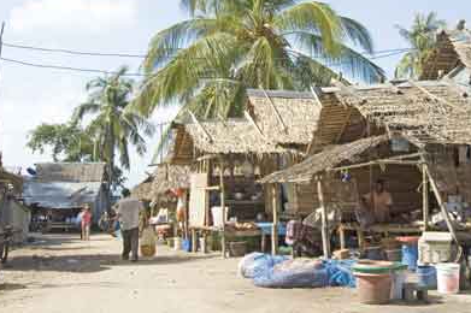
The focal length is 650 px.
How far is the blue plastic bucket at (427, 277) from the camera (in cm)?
939.8
